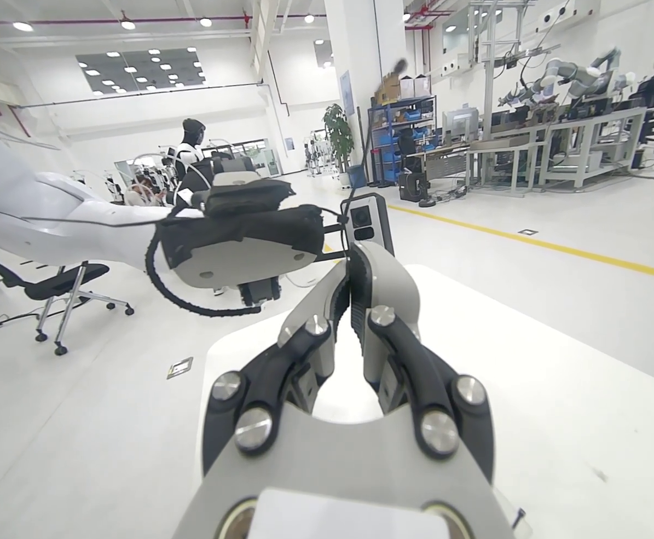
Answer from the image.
The picture puts pixel x=622, y=268 at a depth of 1.41 m.
The distance from the camera to pixel x=544, y=396 is 0.32 m.
In this image, the depth of pixel x=515, y=30 is roughly 3.12 m.
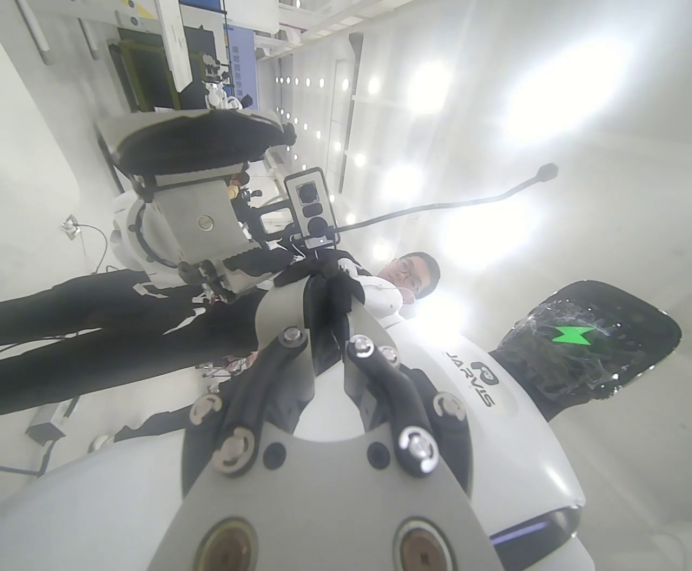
The picture puts pixel x=525, y=198 at a depth of 3.12 m.
The distance from the camera to pixel x=60, y=464 is 1.08 m.
In this image, the depth of pixel x=493, y=496 is roughly 0.23 m.
